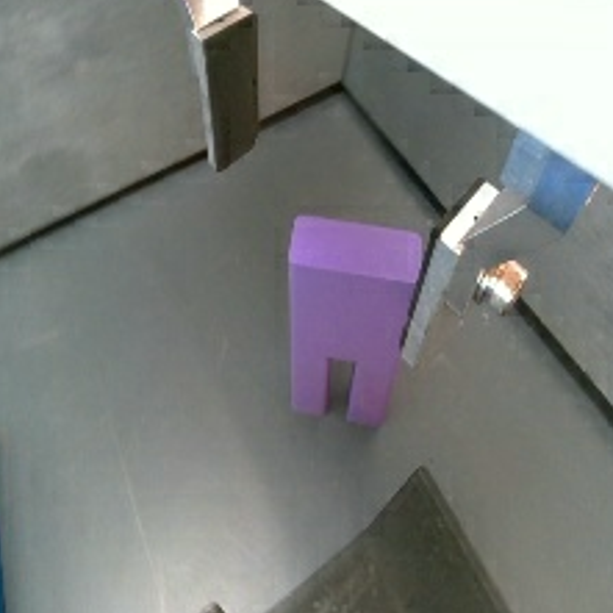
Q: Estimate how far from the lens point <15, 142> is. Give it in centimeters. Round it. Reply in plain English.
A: In camera coordinates, point <15, 142> has a depth of 29 cm.
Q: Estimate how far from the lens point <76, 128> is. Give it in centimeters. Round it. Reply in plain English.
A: In camera coordinates, point <76, 128> has a depth of 30 cm.
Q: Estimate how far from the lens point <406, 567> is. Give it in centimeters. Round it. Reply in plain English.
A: In camera coordinates, point <406, 567> has a depth of 20 cm.
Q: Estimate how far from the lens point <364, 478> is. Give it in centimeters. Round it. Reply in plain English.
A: In camera coordinates, point <364, 478> has a depth of 24 cm.
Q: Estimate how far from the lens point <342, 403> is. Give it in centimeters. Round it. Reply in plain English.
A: In camera coordinates, point <342, 403> has a depth of 26 cm.
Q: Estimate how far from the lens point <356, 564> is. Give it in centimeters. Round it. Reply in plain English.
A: In camera coordinates, point <356, 564> has a depth of 21 cm.
